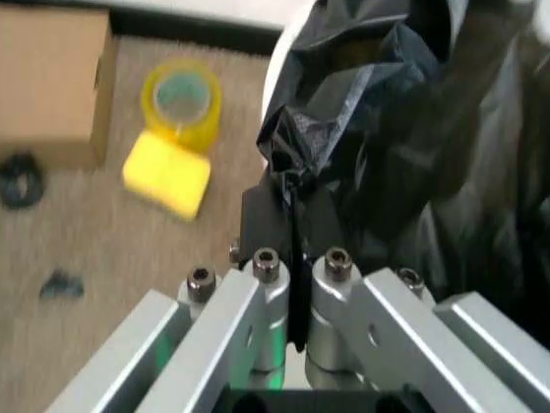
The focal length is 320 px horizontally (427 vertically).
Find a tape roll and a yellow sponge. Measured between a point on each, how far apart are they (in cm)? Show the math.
Tape roll: at (182, 90), depth ≈ 52.2 cm
Yellow sponge: at (162, 172), depth ≈ 45.0 cm
Difference in the image plane ≈ 10.2 cm
Depth difference = 52.2 − 45.0 = 7.2 cm
Distance = √(difference in the image plane² + depth difference²) = √(10.2² + 7.2²) = 12.5 cm
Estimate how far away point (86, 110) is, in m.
0.433
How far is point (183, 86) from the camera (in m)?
0.520
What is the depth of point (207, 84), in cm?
51.1
